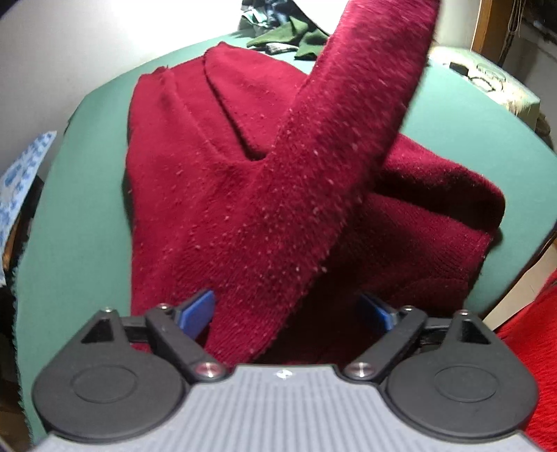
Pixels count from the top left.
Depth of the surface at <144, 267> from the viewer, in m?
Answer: It's 0.170 m away.
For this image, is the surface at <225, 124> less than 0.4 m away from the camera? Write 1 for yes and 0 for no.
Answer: 1
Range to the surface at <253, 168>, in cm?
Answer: Roughly 19.8 cm.
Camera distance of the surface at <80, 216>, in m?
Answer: Close to 0.231 m.
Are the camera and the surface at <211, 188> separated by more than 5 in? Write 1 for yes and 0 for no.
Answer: 1
